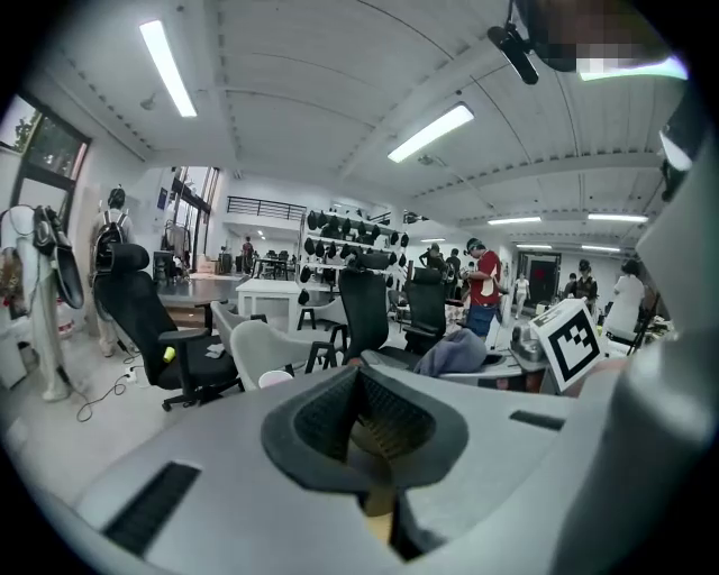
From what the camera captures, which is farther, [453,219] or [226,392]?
[453,219]

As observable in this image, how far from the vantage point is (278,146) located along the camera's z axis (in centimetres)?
226.6

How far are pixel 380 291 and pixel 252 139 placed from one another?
3.15 m

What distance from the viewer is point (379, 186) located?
3.57 metres

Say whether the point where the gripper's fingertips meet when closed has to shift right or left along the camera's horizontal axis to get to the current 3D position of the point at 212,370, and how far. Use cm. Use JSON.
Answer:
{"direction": "left", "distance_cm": 77.2}

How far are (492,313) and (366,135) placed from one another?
9.647 feet

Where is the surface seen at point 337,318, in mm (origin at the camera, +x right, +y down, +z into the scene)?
(-187, 324, 1567)

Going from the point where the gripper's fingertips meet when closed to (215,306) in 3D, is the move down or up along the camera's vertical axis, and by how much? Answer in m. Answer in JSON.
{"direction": "down", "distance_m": 0.068}

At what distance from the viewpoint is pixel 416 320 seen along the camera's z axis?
5.225 ft

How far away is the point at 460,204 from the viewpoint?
3756mm

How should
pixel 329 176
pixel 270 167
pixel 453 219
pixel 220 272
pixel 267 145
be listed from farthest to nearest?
pixel 220 272
pixel 453 219
pixel 329 176
pixel 270 167
pixel 267 145

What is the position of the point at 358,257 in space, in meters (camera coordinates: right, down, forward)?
(0.009, -0.167, 1.068)

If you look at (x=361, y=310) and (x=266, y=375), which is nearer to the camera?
(x=266, y=375)

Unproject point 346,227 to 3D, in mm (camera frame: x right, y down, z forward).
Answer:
(-185, -962, 2800)

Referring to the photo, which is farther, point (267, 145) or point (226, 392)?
point (267, 145)

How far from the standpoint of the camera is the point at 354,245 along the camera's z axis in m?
2.89

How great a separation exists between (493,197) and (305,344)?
4.50 m

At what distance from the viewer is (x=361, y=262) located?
3.573 feet

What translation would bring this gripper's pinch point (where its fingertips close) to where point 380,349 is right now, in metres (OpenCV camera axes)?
(0.171, 0.467, 1.170)

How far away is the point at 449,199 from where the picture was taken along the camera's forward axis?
11.830 ft

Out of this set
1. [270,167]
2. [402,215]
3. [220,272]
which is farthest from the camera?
[220,272]

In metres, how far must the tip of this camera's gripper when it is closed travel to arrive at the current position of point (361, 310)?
1.02

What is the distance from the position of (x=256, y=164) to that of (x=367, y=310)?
3419mm

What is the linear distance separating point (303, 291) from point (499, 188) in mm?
4177

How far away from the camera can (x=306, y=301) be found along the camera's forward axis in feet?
8.57

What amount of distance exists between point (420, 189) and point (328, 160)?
2.10m

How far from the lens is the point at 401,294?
11.608ft
